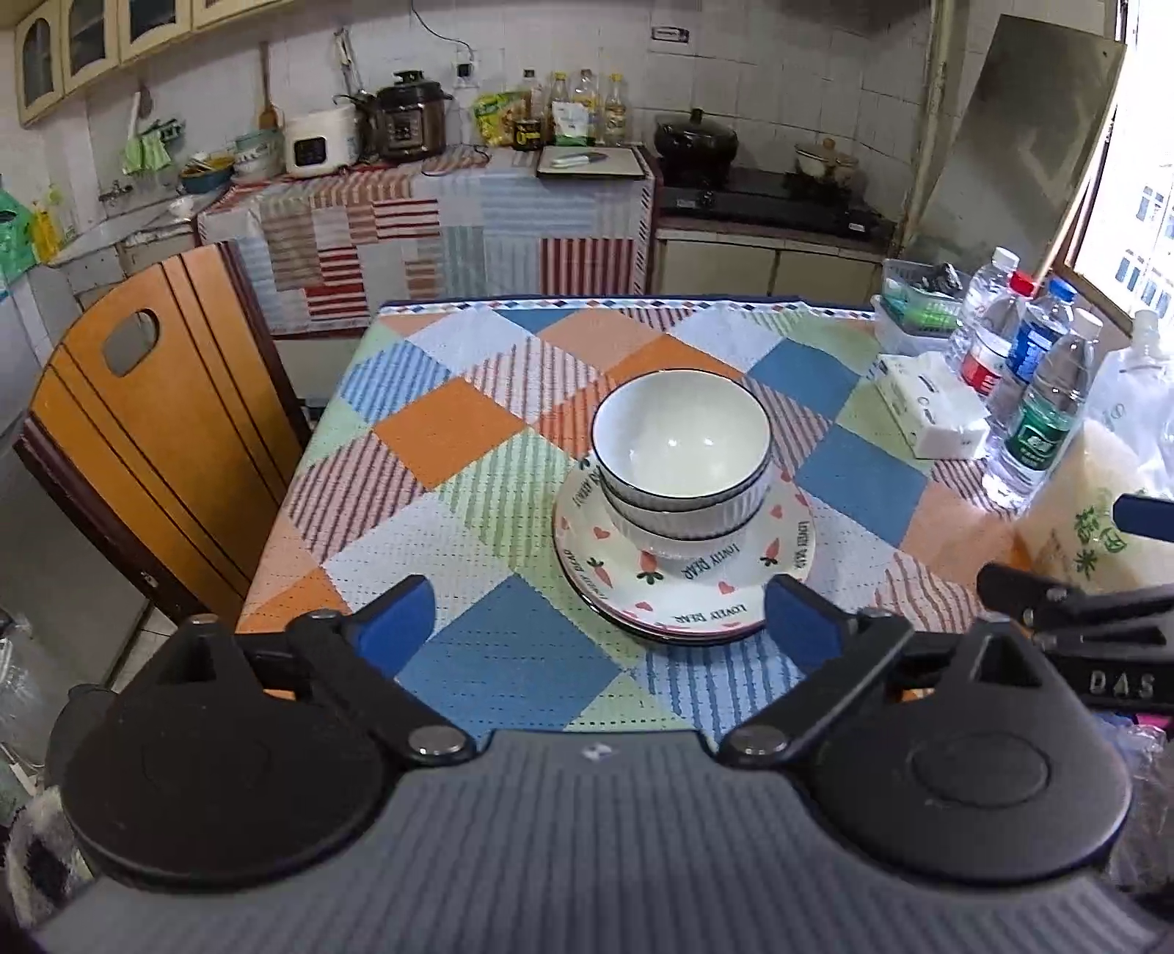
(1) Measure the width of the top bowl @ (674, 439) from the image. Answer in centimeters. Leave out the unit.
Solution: 11.8
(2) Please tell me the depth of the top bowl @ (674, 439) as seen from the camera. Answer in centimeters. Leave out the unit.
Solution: 38.0
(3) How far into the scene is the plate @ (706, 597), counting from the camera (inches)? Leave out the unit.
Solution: 14.9
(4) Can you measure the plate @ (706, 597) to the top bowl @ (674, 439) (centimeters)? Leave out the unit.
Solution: 11.6
